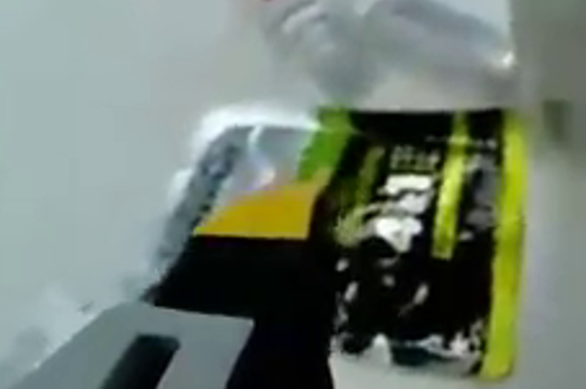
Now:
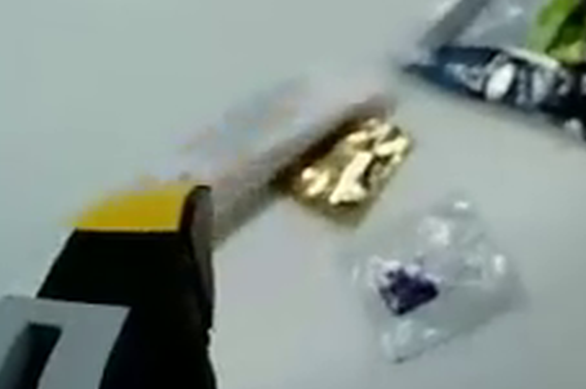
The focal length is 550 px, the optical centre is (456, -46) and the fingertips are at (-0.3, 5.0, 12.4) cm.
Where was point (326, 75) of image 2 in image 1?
[65, 308]
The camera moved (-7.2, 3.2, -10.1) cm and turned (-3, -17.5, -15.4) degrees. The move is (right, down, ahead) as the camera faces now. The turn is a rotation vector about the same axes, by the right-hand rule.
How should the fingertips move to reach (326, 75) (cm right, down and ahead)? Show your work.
Same point in image 1: (65, 308)
Lens distortion: too large to triangulate
Depth by eye ≈ 30.1 cm
Right of the camera ≈ -7.4 cm
Down from the camera ≈ 6.9 cm
Offset = (right, down, depth) − fingertips = (-7.4, 6.9, 30.1) − (-0.3, 5.0, 12.4) = (-7.1, 1.9, 17.7) cm
Between the fingers? no
